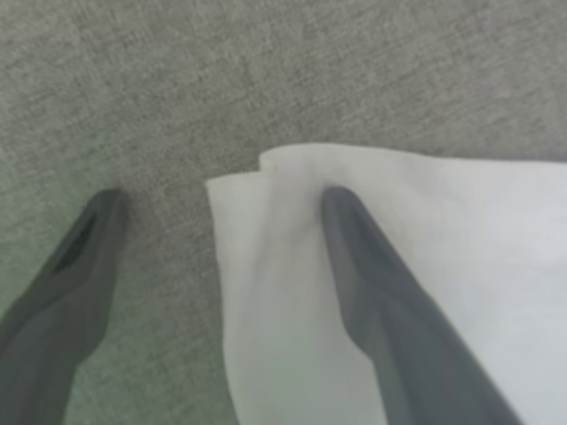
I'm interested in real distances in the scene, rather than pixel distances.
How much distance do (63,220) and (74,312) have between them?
0.095 feet

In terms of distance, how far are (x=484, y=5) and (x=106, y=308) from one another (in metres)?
0.095

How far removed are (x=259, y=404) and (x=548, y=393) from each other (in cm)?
6.4

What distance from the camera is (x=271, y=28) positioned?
0.096 meters

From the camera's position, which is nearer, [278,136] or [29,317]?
[29,317]

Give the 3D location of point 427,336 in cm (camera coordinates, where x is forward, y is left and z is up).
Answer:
(7.2, -2.0, -1.7)

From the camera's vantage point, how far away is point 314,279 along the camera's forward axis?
10.4 centimetres

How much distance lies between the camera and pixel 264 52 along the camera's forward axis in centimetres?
9.7

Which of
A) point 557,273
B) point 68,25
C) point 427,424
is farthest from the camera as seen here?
point 557,273

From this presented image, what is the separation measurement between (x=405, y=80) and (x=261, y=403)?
7.4cm

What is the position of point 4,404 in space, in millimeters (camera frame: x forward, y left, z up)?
(61, 34, -24)

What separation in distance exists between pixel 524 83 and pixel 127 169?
0.084 m

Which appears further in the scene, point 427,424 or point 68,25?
point 68,25

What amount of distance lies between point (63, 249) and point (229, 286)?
34 millimetres

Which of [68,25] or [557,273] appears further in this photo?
[557,273]

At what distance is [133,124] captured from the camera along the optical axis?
3.78 inches

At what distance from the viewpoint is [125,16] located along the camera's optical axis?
0.092 meters

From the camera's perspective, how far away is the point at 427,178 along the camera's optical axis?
0.106m

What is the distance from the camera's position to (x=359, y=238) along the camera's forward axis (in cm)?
9.0

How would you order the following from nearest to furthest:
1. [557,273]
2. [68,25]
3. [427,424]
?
[427,424] → [68,25] → [557,273]

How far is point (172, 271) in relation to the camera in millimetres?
103

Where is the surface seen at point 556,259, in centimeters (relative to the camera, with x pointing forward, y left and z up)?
(11.1, -5.8, -1.0)

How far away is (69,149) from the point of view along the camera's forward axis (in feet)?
0.312
